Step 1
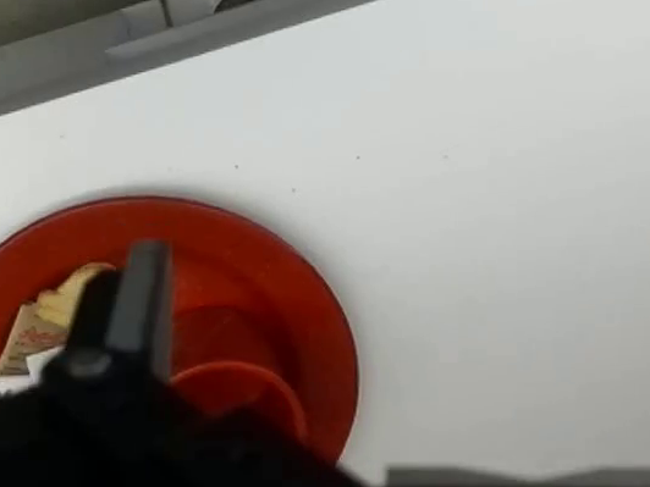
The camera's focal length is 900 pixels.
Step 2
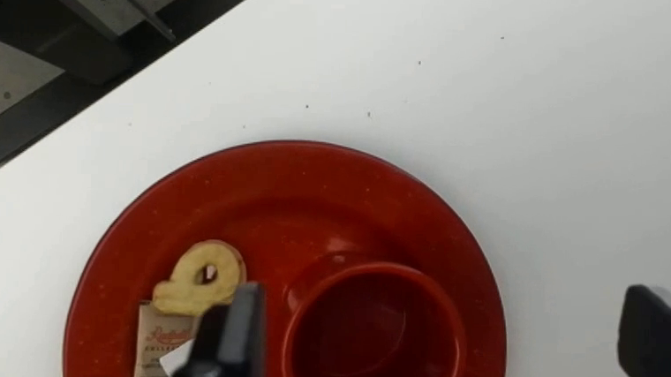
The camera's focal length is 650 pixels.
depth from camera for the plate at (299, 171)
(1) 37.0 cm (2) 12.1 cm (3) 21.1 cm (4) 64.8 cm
1
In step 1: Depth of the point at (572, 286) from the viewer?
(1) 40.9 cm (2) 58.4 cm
2
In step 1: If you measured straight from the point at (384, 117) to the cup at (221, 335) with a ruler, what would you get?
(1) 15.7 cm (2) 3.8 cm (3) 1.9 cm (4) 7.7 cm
1
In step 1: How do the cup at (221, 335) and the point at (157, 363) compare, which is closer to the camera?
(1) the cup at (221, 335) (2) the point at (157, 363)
2
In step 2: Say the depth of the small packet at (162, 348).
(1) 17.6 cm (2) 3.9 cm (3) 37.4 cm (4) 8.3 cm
3
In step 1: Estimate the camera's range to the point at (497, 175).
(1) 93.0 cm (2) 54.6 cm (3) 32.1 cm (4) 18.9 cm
2
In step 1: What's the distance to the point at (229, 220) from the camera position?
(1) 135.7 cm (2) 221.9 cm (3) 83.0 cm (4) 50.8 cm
4
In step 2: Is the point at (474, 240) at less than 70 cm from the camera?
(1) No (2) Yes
2
